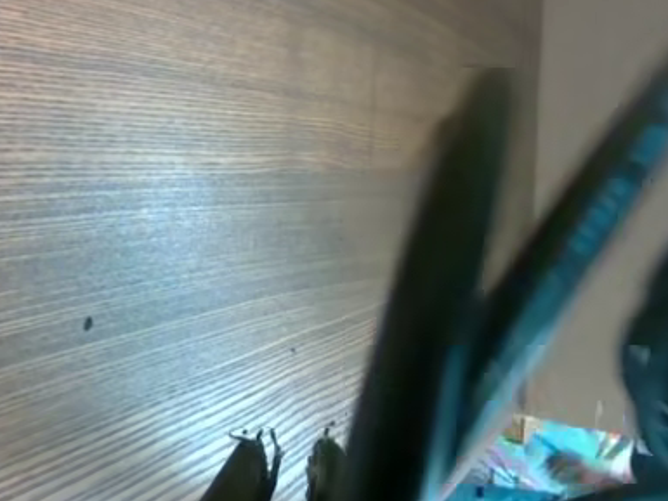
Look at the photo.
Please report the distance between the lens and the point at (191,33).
31.2 centimeters.
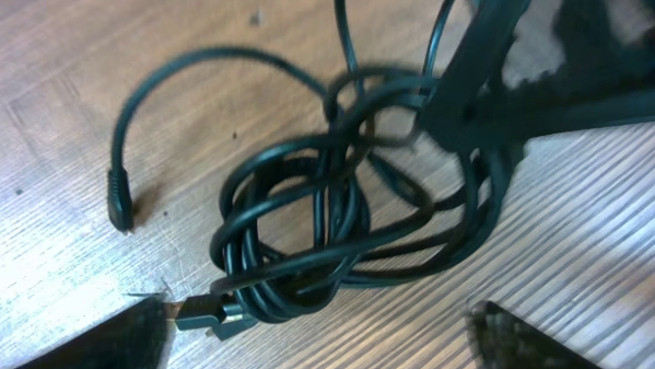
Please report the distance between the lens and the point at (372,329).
21.8 centimeters.
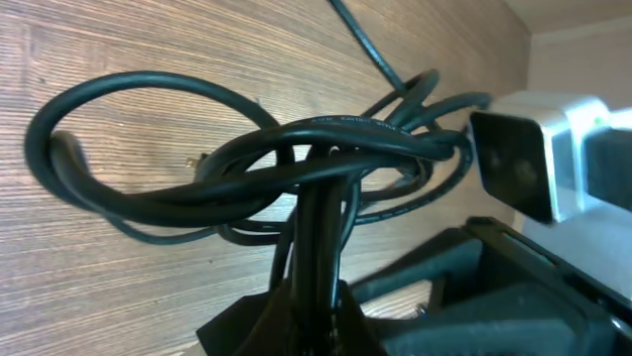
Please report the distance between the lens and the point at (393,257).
46.4 centimeters.
